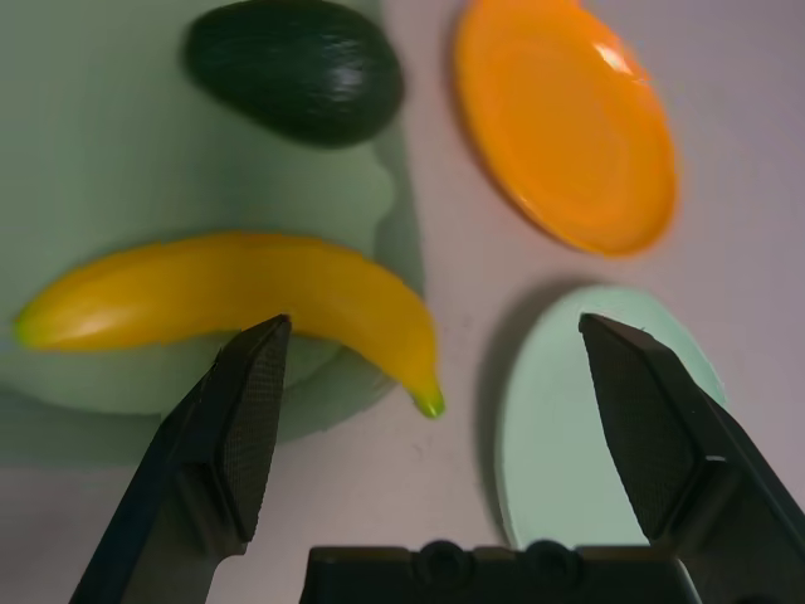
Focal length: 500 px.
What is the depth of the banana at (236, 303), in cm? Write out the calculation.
Actual span ≈ 14.7 cm
Opposite edges: (67, 274), (434, 338)
Span in pixels = sqrt((434 - 67)^2 + (338 - 274)^2) = 373 px
Depth = focal length * actual span / span in pixels = 500 * 14.7 / 373 = 19.7 cm
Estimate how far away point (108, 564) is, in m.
0.063
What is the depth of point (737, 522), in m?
0.073
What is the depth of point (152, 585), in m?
0.067
